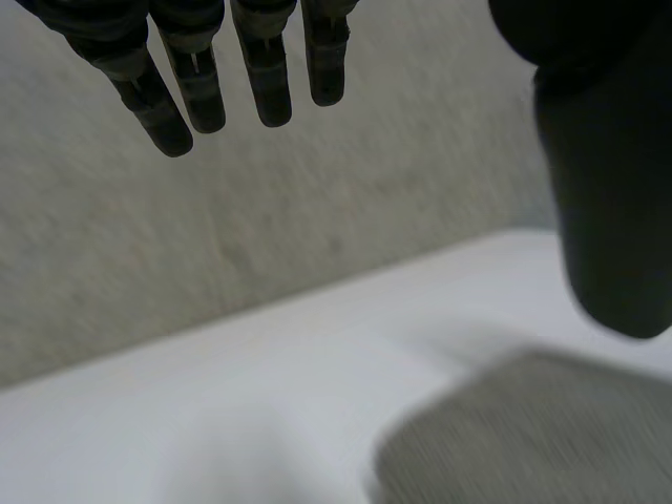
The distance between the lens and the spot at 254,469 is 32.3 centimeters.
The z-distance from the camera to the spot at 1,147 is 54.2 centimeters.
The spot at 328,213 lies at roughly 74.9 centimeters from the camera.
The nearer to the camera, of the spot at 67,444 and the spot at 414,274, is the spot at 67,444.
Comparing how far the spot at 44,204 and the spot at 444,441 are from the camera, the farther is the spot at 44,204.
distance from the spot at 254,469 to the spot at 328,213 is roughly 49.4 centimeters
